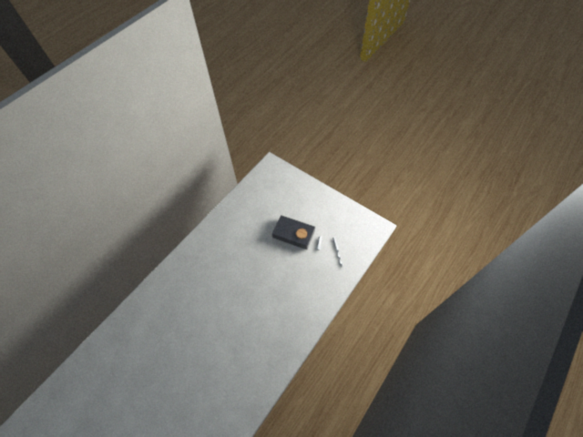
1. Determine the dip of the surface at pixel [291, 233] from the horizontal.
0°
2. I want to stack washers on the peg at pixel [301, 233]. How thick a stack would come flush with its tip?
0.7 centimetres
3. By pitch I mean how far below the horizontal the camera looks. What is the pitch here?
61°
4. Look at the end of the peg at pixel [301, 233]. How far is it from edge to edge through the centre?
3.1 centimetres
